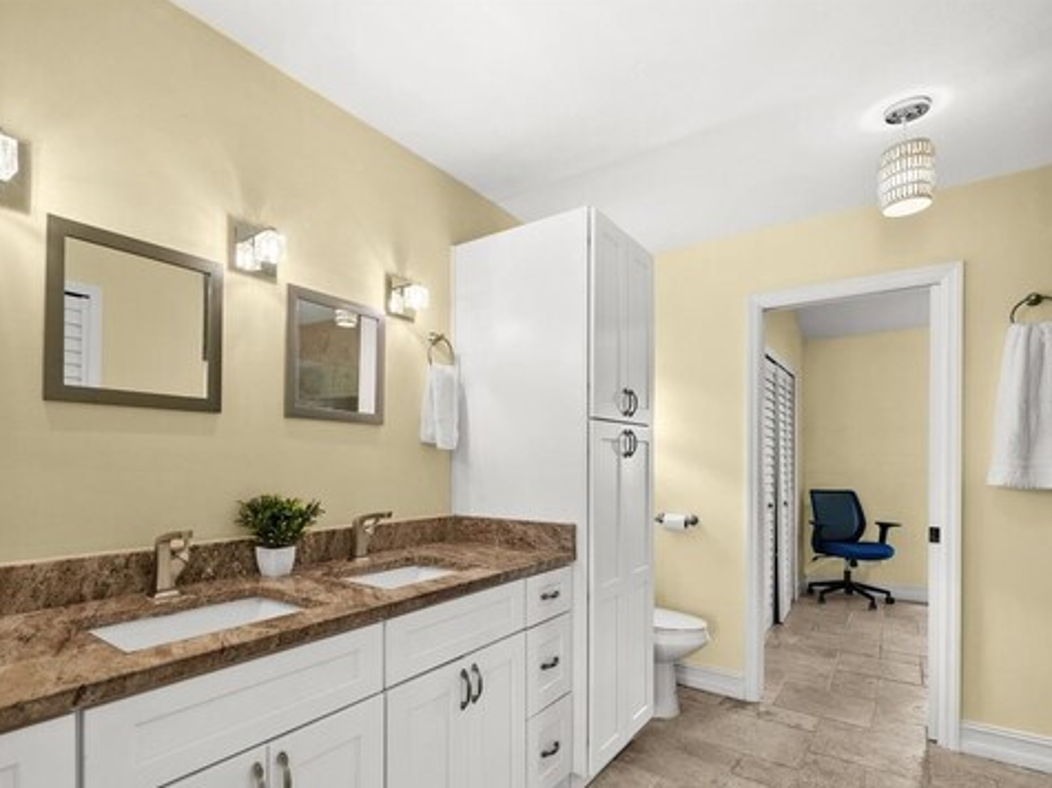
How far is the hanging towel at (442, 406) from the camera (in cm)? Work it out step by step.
Edge pixels: (445, 363), (438, 449)
Physical size ≈ 34.8 cm
Size in the image = √((445 − 438)² + (449 − 363)²) = 86 px
Focal length ≈ 600 px
Distance from the camera = focal length × physical size / size in the image = 600 × 34.8 / 86 = 242.8 cm
